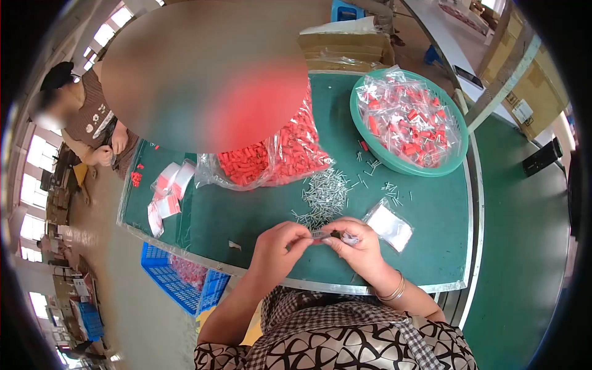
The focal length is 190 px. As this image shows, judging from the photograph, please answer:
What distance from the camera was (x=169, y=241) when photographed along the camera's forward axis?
435mm

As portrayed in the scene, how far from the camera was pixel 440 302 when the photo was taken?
372mm

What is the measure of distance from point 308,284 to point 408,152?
321 mm

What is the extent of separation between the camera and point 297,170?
15.56 inches

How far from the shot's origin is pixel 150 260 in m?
1.015

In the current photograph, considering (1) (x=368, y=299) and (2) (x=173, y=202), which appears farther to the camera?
(2) (x=173, y=202)

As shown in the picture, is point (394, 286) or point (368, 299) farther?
point (368, 299)

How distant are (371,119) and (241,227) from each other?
35.8 centimetres

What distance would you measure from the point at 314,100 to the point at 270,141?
0.204m

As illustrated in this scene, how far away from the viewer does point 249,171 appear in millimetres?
418

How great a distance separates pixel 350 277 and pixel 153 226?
547mm

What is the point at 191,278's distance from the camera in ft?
3.585

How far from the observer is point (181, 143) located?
501mm

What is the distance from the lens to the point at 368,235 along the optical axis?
269 millimetres

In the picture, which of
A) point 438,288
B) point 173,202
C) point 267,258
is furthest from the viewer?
point 173,202

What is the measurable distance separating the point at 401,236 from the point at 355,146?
220 mm

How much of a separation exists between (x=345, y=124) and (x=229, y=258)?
16.35 inches

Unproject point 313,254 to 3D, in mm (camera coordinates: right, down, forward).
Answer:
(37, 124, 372)

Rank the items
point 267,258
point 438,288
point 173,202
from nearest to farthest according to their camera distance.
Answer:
1. point 267,258
2. point 438,288
3. point 173,202

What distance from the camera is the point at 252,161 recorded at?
1.369 feet

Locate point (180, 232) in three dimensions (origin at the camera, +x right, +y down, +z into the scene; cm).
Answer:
(-31.2, 10.6, 43.9)

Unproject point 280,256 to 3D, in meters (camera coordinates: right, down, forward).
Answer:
(-0.021, 0.088, 0.255)
